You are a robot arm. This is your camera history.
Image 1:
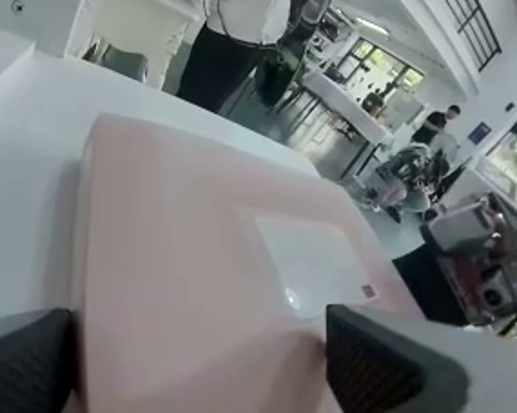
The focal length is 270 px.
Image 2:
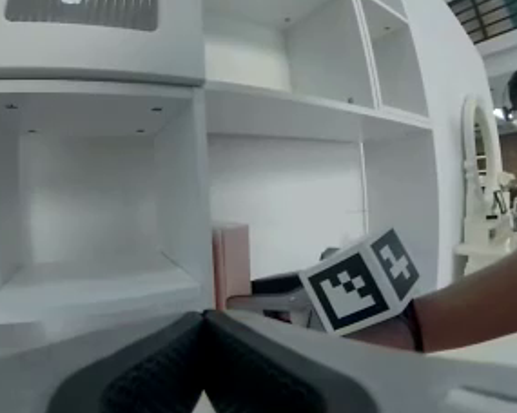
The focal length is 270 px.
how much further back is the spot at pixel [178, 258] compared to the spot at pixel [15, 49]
22.1 cm
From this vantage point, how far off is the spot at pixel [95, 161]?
44.8 cm
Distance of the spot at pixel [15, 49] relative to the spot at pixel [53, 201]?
30.3 cm
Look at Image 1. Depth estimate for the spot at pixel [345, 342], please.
7.2 cm
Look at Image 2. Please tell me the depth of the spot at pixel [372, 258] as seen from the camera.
21.7 cm
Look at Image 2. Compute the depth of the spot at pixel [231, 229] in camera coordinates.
33.7 cm
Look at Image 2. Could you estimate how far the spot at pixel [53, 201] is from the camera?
40.8 cm
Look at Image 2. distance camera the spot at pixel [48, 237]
40.4 cm
